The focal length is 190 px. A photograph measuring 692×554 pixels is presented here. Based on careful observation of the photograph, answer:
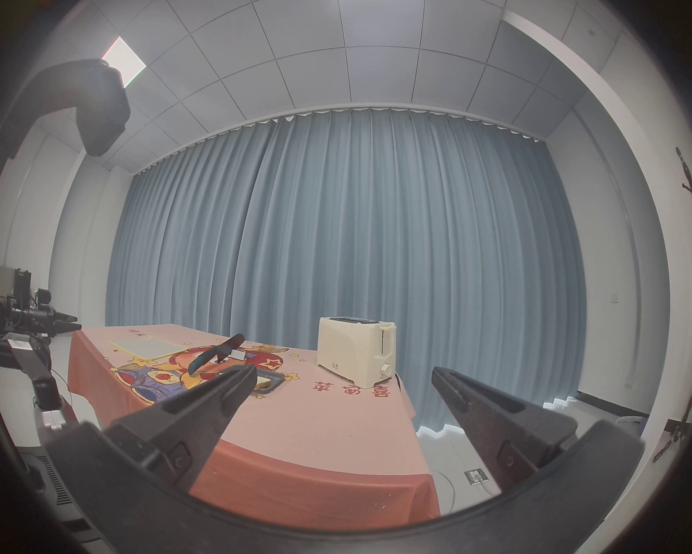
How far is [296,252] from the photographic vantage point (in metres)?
1.339

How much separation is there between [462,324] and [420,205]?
0.904 meters

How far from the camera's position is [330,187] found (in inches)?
55.13

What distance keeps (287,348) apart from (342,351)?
0.371 meters

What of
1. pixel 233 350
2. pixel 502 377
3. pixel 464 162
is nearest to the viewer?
pixel 233 350

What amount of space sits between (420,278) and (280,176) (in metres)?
1.393

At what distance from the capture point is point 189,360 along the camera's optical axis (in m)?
0.431

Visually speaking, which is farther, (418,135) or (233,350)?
(418,135)

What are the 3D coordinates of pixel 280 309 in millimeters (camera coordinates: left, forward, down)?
(470, 1285, 235)

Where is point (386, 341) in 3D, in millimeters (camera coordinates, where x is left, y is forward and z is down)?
(-107, 479, 174)

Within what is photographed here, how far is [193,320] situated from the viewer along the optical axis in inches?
54.21

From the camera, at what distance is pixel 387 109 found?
1.466m

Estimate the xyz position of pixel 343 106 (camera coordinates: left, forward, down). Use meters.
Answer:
(0.033, 1.522, -1.754)

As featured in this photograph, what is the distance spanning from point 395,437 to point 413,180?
1.544 meters

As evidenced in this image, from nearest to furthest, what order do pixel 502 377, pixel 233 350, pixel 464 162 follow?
pixel 233 350
pixel 502 377
pixel 464 162

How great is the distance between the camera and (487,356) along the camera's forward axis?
108.6 centimetres

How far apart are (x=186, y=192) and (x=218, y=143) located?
70.0cm

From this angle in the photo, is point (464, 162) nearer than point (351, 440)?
No

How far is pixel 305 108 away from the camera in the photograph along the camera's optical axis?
1543 mm

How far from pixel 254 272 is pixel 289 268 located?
31.9 cm

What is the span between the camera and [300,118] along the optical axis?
5.132 ft

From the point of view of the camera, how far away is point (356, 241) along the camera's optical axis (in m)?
1.309

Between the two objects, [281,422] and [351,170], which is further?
[351,170]
